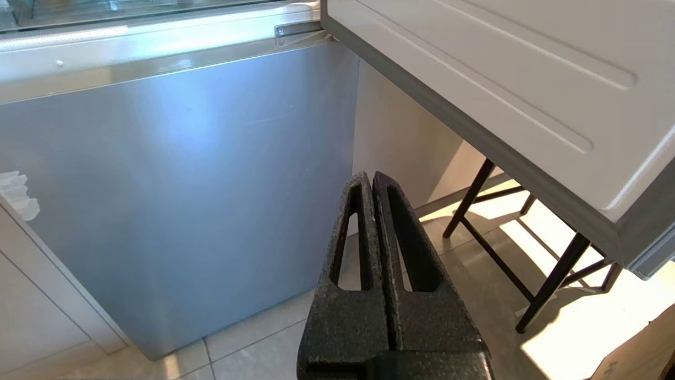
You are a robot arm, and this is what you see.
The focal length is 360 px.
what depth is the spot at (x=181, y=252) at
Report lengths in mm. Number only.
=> 778
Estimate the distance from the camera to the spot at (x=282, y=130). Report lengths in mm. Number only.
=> 709
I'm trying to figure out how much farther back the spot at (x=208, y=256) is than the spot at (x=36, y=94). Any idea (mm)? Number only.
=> 334
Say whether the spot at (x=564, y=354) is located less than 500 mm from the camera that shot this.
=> No
